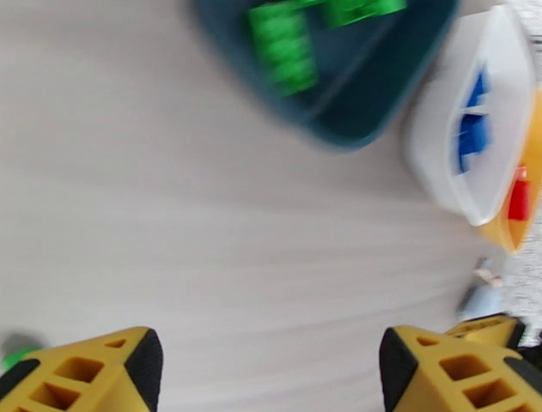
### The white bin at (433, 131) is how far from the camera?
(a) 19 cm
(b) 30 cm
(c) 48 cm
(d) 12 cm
b

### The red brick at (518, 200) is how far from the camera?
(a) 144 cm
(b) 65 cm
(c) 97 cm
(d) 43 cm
d

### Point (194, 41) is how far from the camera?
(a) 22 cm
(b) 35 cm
a

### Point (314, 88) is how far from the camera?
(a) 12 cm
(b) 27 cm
b

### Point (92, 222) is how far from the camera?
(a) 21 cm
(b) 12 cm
a

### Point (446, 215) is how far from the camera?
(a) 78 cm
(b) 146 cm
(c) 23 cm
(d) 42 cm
d

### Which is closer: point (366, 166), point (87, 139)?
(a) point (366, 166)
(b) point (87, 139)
b

